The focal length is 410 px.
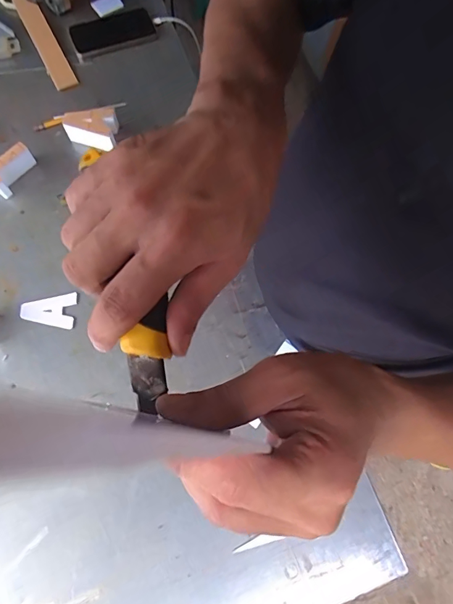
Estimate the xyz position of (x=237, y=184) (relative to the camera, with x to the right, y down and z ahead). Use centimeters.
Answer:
(0.6, -5.9, 20.4)

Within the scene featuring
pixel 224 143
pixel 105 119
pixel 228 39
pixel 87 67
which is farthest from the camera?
pixel 87 67

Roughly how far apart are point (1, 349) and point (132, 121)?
0.464 metres

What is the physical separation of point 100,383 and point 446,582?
1317 mm

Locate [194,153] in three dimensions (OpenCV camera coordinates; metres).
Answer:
(-0.016, -0.075, 0.205)

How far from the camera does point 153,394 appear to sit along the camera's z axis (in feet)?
0.687

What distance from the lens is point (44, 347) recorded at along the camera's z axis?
61.8 cm

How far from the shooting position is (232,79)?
23.5cm

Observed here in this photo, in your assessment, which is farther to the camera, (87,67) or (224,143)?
(87,67)

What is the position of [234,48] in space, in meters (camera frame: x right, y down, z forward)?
(0.005, -0.160, 0.258)

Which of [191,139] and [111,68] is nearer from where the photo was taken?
[191,139]

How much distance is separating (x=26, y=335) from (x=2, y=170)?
274 mm

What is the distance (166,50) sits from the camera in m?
0.817

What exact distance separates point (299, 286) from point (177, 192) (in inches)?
9.00

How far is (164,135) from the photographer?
0.702 ft

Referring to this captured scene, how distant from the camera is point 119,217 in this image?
195 millimetres

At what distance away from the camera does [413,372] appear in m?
0.441

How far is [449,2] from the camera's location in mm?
259

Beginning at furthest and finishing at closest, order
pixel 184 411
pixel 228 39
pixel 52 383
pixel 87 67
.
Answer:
pixel 87 67 → pixel 52 383 → pixel 228 39 → pixel 184 411

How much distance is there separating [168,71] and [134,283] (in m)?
0.764

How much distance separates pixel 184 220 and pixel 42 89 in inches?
29.69

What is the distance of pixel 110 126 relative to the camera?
70.6cm

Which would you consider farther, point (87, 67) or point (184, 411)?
point (87, 67)
